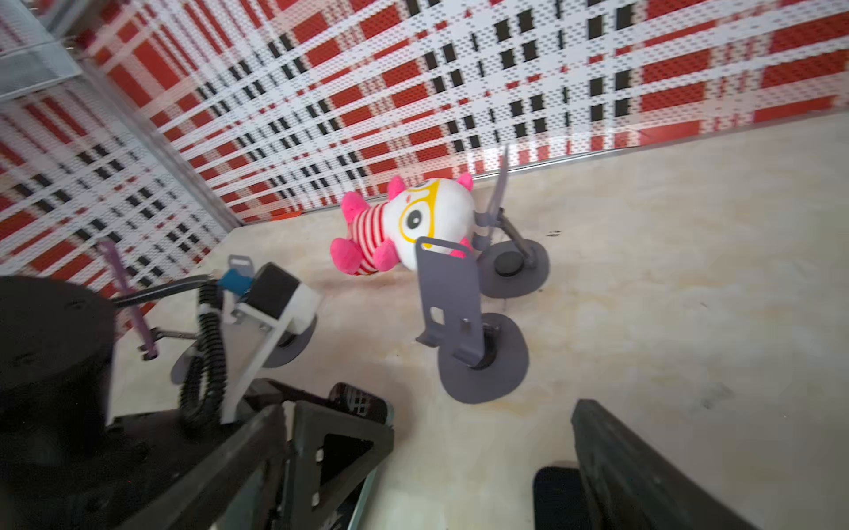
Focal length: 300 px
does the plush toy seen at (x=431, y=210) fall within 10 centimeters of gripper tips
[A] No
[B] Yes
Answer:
[A]
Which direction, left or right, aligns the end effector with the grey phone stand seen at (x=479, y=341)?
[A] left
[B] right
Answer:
[B]
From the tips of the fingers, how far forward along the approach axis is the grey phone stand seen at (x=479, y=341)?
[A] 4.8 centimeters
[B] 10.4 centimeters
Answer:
[B]
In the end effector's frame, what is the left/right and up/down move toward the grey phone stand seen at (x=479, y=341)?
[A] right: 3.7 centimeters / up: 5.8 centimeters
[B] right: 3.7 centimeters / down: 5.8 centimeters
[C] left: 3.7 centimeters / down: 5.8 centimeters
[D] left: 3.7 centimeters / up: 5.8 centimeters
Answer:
[B]
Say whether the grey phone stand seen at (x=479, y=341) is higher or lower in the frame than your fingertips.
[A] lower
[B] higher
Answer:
[B]
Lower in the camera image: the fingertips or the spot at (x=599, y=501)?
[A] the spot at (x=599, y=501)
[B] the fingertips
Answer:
[A]
